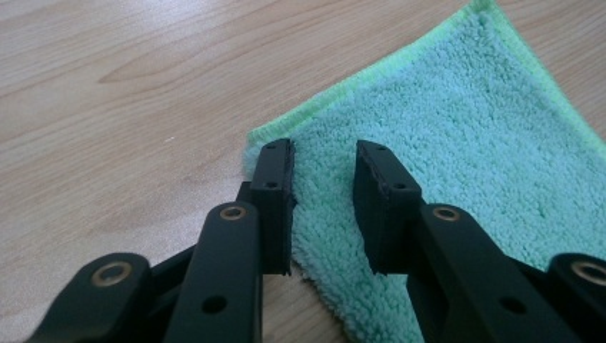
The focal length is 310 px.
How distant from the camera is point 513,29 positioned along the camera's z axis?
0.475 ft

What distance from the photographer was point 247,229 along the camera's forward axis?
67 mm

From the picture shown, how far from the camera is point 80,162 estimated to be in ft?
0.356

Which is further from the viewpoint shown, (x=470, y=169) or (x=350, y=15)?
(x=350, y=15)

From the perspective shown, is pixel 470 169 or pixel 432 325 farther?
pixel 470 169

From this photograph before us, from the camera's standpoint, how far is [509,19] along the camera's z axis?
0.531ft

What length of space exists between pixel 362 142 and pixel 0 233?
0.118m

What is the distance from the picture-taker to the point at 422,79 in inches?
5.02

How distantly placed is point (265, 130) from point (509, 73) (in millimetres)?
107

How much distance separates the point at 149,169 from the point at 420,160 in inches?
3.78

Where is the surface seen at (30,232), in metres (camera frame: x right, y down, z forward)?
(-0.087, 0.019, 0.098)

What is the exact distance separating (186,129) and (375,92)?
74 mm

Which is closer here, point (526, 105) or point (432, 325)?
point (432, 325)

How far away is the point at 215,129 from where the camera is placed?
0.119 metres

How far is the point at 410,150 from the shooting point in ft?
0.360

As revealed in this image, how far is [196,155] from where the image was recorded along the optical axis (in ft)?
0.375

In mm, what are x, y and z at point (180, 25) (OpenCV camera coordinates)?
(-54, -65, 136)
